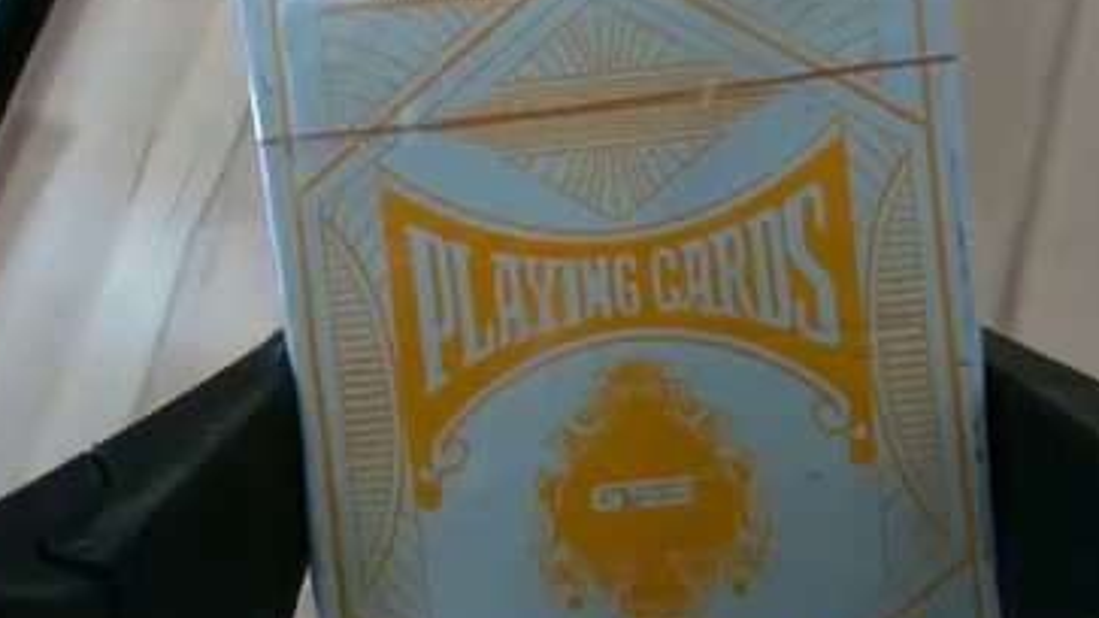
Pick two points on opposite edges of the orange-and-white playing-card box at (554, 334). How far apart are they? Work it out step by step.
Actual size ≈ 6.2 cm
Opposite edges: (295, 363), (966, 289)
Size in pixels = sqrt((966 - 295)^2 + (363 - 289)^2) = 675 px
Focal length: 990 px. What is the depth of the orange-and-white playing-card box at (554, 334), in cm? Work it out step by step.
Depth = focal length * actual size / size in pixels = 990 * 6.2 / 675 = 9.1 cm
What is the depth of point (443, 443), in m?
0.089
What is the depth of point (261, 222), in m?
0.295
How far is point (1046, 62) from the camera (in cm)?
20.7
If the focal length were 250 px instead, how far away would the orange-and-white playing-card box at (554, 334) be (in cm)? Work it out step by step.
Depth = focal length * actual size / size in pixels = 250 * 6.2 / 675 = 2.3 cm
